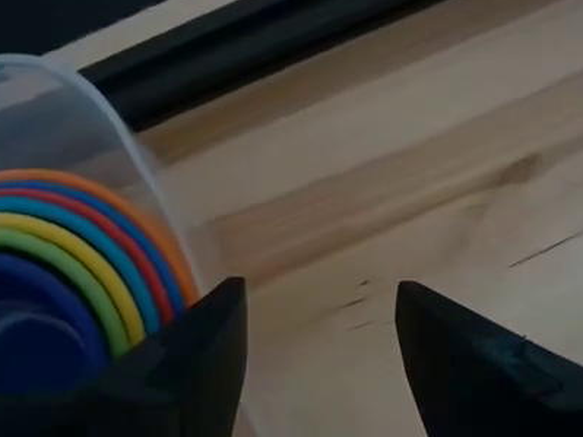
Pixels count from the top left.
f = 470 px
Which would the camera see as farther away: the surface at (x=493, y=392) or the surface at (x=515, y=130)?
The surface at (x=515, y=130), I'd say.

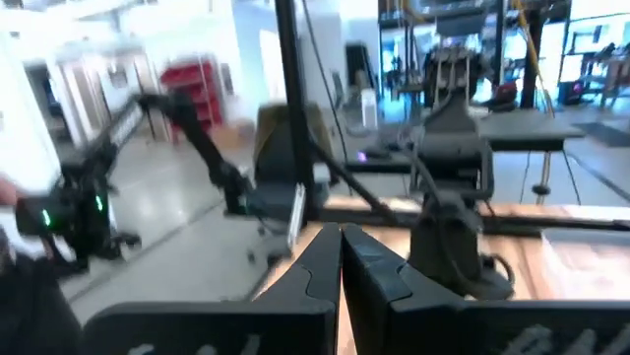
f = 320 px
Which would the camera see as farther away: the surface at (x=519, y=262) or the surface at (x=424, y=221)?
The surface at (x=519, y=262), I'd say.

